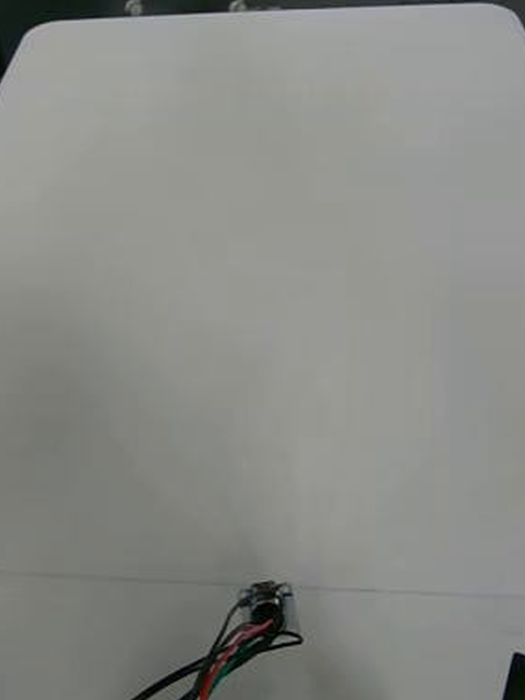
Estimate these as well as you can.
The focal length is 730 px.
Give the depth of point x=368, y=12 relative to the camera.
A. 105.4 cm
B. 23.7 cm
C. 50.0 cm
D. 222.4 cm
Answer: A
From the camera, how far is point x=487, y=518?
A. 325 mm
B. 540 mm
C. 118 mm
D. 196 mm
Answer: B
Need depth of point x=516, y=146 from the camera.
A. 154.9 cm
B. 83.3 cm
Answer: B
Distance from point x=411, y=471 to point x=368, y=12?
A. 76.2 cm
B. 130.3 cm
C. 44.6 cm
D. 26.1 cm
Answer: A
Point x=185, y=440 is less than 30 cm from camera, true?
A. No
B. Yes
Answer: A
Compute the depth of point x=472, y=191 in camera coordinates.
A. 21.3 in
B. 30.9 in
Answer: B
